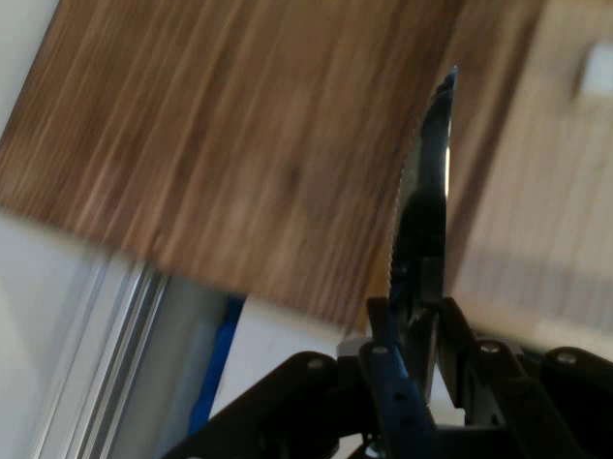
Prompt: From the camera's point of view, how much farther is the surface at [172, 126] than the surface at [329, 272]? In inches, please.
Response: Approximately 2.6 inches.

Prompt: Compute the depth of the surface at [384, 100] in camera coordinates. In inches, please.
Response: Approximately 15.8 inches.

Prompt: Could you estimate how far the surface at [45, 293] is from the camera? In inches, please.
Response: Approximately 23.7 inches.

